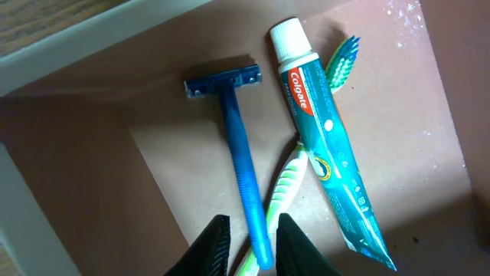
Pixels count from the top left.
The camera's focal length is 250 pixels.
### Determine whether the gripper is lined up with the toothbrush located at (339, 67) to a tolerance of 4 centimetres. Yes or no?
No

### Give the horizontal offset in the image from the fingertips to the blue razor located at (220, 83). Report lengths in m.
0.013 metres to the left

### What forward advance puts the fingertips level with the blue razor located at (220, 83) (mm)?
About 60 millimetres

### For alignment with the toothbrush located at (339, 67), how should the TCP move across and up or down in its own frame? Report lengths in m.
0.052 metres to the right, then 0.047 metres up

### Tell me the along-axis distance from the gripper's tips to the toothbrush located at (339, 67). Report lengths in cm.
About 6.9 centimetres

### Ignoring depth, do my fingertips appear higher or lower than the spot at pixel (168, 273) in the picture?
Higher

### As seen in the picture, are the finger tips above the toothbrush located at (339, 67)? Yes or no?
No

